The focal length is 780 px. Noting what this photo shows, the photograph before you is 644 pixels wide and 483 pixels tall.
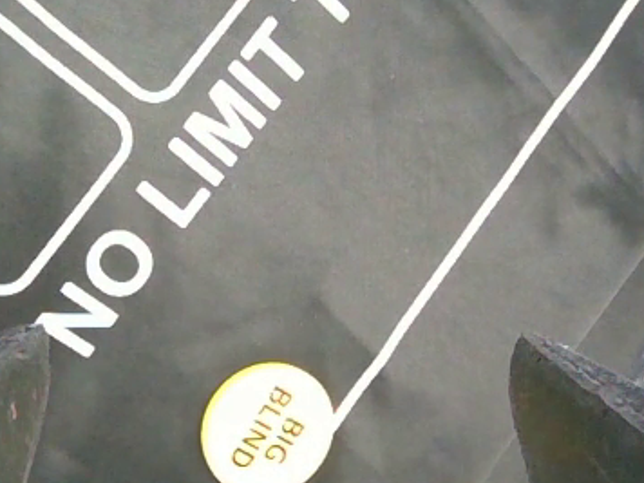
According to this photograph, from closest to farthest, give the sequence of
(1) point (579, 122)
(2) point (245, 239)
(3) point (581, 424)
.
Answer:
(3) point (581, 424) → (2) point (245, 239) → (1) point (579, 122)

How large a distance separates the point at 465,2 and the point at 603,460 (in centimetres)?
22.8

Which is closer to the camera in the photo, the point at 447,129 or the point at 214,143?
the point at 214,143

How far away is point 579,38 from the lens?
1.066 feet

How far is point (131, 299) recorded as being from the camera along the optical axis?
0.860 ft

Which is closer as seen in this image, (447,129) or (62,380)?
(62,380)

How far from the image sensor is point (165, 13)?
0.255 metres

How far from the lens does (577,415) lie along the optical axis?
11.6 centimetres

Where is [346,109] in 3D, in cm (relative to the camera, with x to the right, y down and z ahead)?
(0.9, -4.8, 28.6)

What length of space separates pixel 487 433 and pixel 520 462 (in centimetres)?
2.4

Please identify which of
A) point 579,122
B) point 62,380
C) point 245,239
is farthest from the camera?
point 579,122

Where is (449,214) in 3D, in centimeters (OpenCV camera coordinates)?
(5.0, -1.1, 31.0)

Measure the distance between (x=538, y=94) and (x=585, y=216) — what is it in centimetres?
5.7

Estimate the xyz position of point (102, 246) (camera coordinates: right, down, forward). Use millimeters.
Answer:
(-73, 2, 256)

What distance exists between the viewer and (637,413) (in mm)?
102

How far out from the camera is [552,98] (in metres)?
0.323

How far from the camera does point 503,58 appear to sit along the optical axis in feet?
1.019

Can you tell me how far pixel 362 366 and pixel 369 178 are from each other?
7.2 centimetres

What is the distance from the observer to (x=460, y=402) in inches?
12.74

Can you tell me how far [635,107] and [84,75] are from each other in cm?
23.0

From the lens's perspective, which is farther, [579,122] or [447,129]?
[579,122]

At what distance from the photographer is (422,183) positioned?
30.3 cm

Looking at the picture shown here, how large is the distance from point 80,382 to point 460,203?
15.8 centimetres
